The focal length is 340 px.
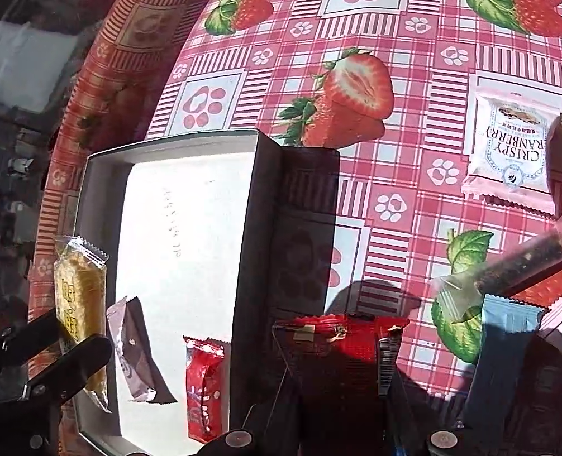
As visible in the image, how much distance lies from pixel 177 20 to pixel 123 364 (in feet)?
1.21

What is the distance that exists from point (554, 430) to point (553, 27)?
0.964ft

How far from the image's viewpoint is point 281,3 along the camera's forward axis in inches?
11.00

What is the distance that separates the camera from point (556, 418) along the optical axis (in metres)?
0.14

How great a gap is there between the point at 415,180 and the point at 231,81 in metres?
0.18

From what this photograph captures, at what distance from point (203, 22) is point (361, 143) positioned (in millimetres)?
244

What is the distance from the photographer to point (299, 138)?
0.793 ft

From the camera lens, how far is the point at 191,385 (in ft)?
0.75

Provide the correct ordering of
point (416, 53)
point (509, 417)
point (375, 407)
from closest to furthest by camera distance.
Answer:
point (375, 407) → point (509, 417) → point (416, 53)

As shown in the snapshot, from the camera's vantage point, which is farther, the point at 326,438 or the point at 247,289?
the point at 247,289

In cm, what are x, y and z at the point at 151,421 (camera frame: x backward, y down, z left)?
(-27.4, 17.3, 13.0)

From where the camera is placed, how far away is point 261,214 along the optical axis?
0.731 ft

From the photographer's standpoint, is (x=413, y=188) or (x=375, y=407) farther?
(x=413, y=188)

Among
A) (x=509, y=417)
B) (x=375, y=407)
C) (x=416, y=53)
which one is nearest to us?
(x=375, y=407)

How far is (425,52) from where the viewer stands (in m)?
0.21

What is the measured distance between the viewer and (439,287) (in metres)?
0.18

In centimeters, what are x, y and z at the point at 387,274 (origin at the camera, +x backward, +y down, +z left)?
(-20.2, 2.8, -6.5)

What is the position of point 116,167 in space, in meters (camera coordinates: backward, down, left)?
(-0.325, -0.067, 0.170)

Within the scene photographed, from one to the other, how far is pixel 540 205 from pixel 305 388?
0.534 ft

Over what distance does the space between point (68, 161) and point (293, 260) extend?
27.6cm

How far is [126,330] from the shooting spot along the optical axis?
0.28m

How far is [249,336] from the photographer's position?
0.22 metres

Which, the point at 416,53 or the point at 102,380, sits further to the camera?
the point at 416,53
